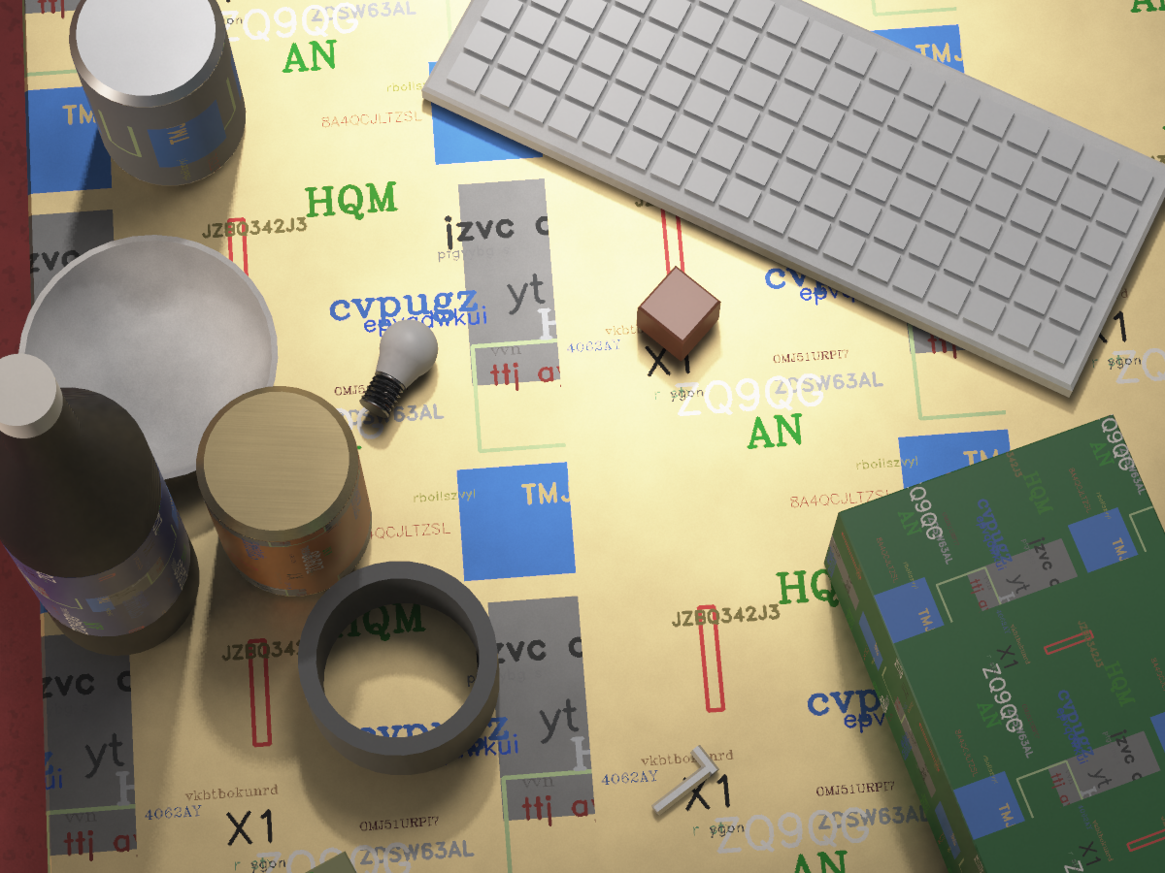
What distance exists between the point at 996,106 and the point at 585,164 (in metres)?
0.21

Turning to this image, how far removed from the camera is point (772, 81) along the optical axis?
5.321 feet

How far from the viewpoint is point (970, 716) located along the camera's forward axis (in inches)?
57.07

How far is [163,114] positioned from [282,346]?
0.14 m

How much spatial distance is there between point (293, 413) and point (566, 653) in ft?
0.61

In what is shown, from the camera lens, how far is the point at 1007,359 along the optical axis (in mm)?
1584

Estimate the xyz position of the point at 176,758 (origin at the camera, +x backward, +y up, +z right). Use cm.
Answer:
(-153.8, -15.3, -19.3)

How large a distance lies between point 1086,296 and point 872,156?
127 mm

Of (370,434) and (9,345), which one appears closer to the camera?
(370,434)

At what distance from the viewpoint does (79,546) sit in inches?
53.99

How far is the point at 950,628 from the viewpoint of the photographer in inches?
57.53

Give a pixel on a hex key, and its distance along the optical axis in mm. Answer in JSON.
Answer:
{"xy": [688, 782], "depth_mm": 1530}

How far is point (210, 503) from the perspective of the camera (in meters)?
1.46

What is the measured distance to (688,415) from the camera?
5.212 feet

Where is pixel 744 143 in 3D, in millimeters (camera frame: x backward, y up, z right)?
(-1616, 147, 81)

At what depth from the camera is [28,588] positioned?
7.681 feet

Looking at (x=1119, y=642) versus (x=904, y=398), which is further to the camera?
(x=904, y=398)
